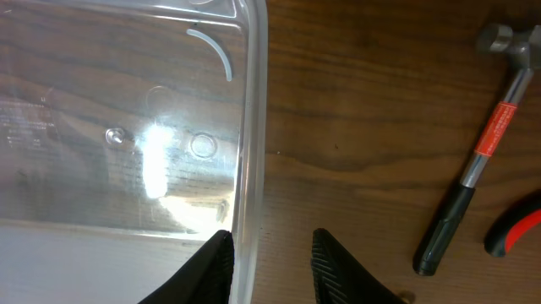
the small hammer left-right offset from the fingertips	Right: 13 centimetres.
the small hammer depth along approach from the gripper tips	10 centimetres.
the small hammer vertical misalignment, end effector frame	Up: 6 centimetres.
